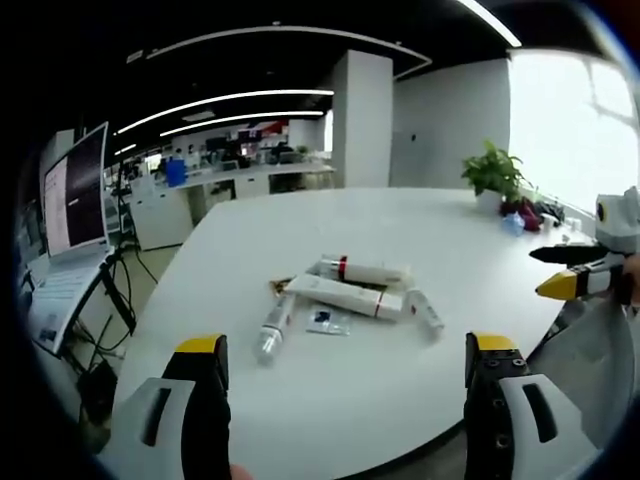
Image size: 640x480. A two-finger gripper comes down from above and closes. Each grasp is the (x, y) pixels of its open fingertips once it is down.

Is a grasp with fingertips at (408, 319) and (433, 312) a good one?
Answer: Yes

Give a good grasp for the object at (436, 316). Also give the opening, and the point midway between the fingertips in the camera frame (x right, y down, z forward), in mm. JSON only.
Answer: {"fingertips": [[406, 327], [435, 306]], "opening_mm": 74, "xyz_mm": [127, 110, 302]}

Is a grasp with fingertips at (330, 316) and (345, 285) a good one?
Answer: Yes

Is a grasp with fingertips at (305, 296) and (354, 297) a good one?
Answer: No

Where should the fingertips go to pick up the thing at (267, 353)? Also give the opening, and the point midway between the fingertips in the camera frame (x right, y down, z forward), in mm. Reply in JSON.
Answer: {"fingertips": [[266, 304], [308, 316]], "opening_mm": 77, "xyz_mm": [-86, 100, 316]}

